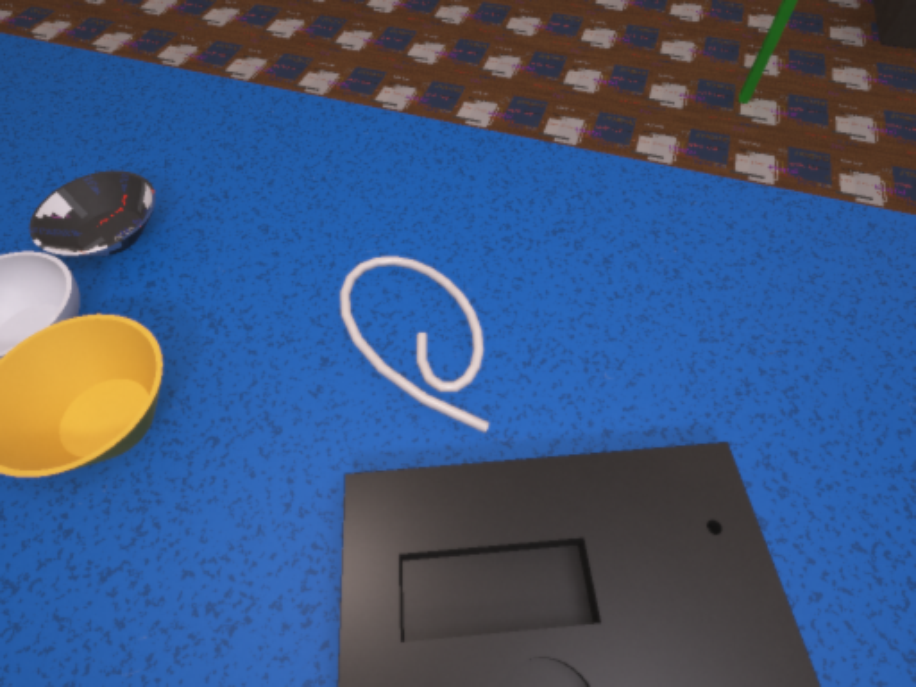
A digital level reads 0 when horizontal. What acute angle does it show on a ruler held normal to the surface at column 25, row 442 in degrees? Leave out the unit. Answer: 30
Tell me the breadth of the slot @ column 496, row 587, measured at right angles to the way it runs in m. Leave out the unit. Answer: 0.036
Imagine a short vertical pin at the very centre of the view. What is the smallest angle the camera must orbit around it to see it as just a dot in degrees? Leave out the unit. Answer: 33
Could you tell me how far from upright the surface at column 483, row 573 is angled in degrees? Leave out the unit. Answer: 90
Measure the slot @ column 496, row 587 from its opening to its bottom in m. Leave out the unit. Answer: 0.016
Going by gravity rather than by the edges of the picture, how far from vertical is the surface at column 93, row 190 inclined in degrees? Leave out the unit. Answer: 40
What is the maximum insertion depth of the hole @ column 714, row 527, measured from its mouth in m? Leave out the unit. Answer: 0.011
